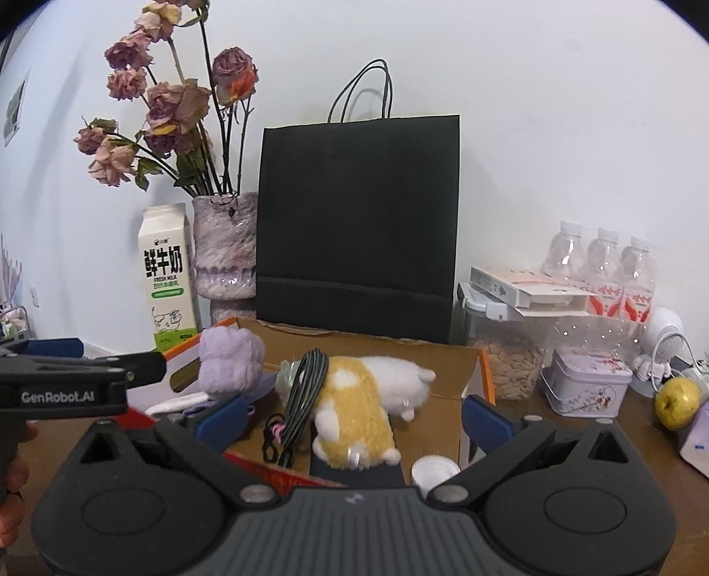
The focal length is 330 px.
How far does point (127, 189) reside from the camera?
58.0cm

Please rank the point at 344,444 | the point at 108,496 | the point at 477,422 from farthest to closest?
the point at 344,444 > the point at 477,422 > the point at 108,496

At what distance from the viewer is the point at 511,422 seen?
9.4 centimetres

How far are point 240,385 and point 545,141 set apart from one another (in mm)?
476

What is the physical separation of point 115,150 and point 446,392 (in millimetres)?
533

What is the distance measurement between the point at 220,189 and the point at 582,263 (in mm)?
507

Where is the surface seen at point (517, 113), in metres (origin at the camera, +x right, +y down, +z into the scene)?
(0.224, -0.285, 0.351)

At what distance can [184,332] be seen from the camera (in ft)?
1.451

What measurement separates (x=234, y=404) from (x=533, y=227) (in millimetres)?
439

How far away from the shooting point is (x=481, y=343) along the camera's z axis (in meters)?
0.354

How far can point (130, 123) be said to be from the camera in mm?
524

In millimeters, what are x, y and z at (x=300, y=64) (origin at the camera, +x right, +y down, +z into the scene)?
(-90, -409, 406)

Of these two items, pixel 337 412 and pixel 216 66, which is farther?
pixel 216 66

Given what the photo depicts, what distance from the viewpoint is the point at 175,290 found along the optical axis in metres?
0.420

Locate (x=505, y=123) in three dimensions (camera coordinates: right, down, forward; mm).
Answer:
(205, -270, 362)

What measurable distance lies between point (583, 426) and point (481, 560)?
1.232ft

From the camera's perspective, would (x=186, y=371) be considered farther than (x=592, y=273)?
No

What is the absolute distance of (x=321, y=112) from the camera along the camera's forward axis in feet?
1.404

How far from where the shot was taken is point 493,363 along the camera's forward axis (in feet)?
1.170

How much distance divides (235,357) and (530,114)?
473mm

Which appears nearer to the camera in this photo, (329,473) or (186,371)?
(329,473)

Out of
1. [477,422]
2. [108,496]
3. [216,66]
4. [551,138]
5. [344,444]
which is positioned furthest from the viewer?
[551,138]

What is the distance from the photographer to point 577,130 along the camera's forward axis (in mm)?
329
